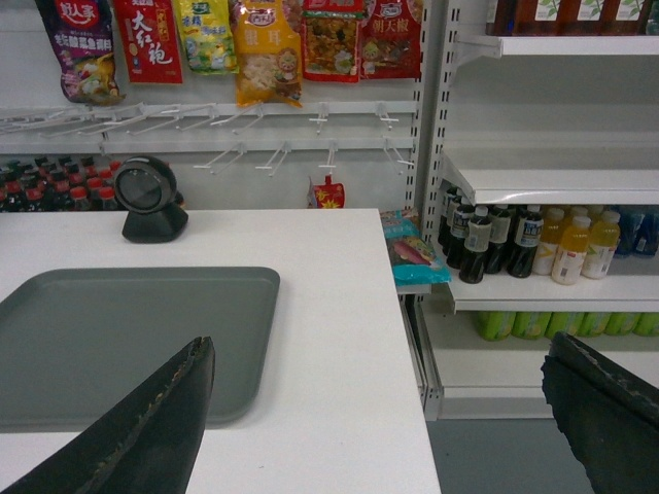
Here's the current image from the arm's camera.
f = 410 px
Guess how far the spot at pixel 556,385 is from the lens. Measure in centimetres. Answer in a sentence.
The spot at pixel 556,385 is at a depth of 9.5 centimetres.

Find the depth of the spot at pixel 610,302. Measure in centimetres. Tell me briefly.
The depth of the spot at pixel 610,302 is 104.0 centimetres.

At what distance from the camera does the spot at pixel 370,138 appear? Measure in centimetres. Answer in a sentence.
In camera coordinates, the spot at pixel 370,138 has a depth of 116.7 centimetres.

the depth at the spot at pixel 383,377? Measure in centimetres. Answer in a sentence.
The z-distance from the camera to the spot at pixel 383,377 is 42.6 centimetres.

how far apart the spot at pixel 556,385 and the spot at pixel 454,14
Measure in centimetres. Answer in a sentence.
From the spot at pixel 556,385 to the spot at pixel 454,14 it is 115.2 centimetres.

What is the distance between the camera and the spot at pixel 482,259? Measure in centimetres. Answer in a sentence.
The spot at pixel 482,259 is at a depth of 106.7 centimetres.

Estimate how far from the lens the spot at pixel 454,14 is. Measure in centimetres. Answer in a sentence.
Judging by eye, the spot at pixel 454,14 is 102.9 centimetres from the camera.

